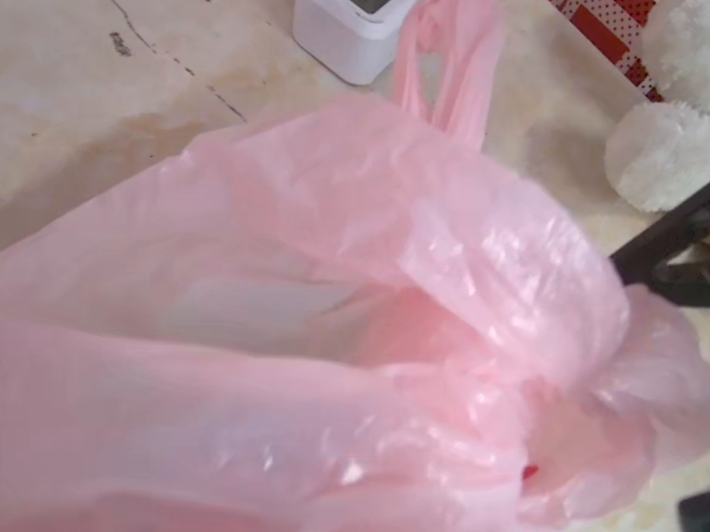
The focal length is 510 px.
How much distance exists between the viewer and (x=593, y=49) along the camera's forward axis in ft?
1.737

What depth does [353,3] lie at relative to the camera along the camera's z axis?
1.237 feet

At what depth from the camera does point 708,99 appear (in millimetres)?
388

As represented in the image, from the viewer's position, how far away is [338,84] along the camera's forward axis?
0.408m

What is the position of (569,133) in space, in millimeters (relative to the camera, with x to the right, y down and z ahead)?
(186, -105, 459)

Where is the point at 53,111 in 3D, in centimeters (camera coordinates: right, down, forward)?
(-18.9, -8.9, 32.8)

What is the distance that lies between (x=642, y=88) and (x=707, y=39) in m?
0.155

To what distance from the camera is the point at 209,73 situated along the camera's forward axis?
37.7 cm

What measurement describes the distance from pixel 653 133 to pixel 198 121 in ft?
1.011

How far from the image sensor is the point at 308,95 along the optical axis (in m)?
0.394

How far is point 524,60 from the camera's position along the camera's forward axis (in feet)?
1.595

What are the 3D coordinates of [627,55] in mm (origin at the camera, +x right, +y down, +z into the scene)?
(270, -193, 533)

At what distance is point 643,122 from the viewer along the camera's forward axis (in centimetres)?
36.4

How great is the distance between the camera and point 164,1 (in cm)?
39.6
